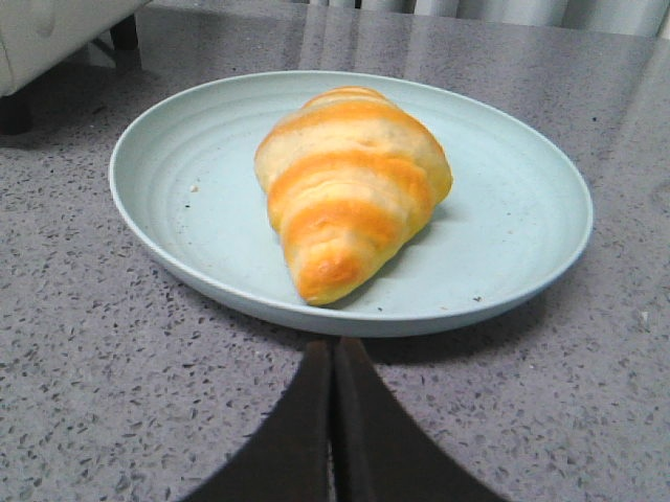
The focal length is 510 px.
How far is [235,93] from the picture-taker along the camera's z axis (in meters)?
0.28

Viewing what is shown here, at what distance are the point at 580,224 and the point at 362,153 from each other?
9.4 cm

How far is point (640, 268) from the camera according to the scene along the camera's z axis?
227 millimetres

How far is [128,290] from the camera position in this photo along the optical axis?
0.19 meters

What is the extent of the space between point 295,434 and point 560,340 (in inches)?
5.60

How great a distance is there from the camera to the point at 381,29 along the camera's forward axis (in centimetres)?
48.3

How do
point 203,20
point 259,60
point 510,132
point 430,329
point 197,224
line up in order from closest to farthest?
point 430,329, point 197,224, point 510,132, point 259,60, point 203,20

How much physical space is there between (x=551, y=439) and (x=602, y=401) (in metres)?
0.03

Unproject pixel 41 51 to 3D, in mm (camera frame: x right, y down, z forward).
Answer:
(-148, -93, 256)

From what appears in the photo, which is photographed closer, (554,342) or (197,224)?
(554,342)

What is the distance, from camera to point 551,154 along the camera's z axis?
0.813 feet

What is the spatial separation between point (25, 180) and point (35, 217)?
0.104ft

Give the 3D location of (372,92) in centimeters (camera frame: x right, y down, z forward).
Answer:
(1.6, -7.1, 24.5)

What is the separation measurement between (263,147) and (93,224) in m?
0.08

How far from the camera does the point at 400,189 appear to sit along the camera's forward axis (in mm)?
196

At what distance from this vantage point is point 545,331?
191 mm

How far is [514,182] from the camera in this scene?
259 mm

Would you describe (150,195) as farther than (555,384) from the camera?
Yes

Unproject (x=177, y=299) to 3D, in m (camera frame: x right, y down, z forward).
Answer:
(-0.059, 0.022, 0.188)

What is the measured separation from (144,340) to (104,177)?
0.11 meters

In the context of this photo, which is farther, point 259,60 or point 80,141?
point 259,60

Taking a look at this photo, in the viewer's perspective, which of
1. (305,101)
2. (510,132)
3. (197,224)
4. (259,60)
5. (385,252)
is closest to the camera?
(385,252)

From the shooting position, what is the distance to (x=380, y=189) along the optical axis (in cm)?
18.9
